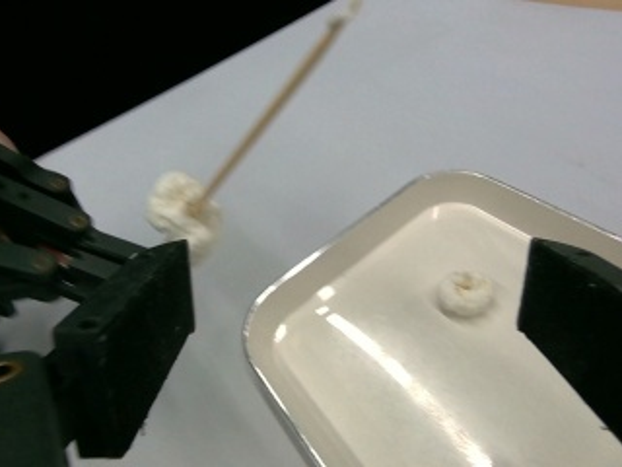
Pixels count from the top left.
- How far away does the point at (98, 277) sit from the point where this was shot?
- 153 millimetres.
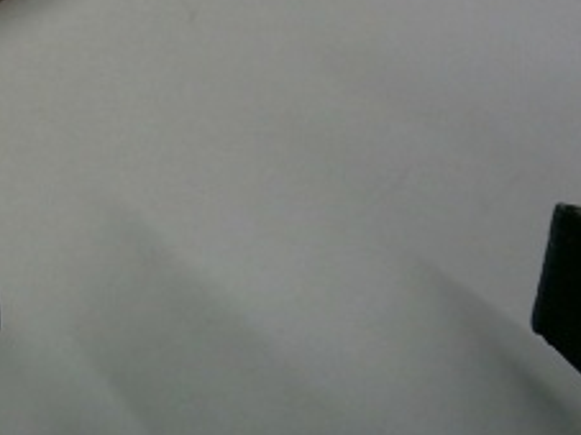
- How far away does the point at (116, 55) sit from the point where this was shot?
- 148 millimetres.
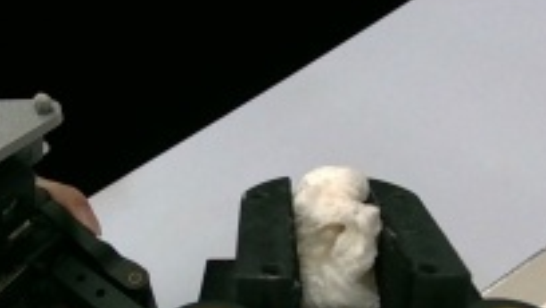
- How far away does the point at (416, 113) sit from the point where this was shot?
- 381 millimetres.
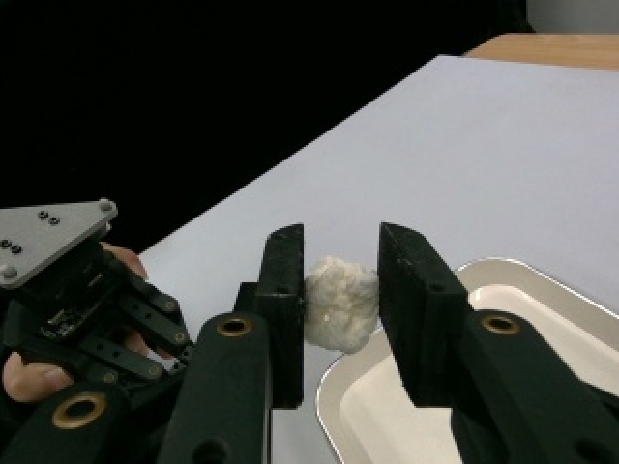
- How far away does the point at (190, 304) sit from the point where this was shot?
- 403 millimetres.
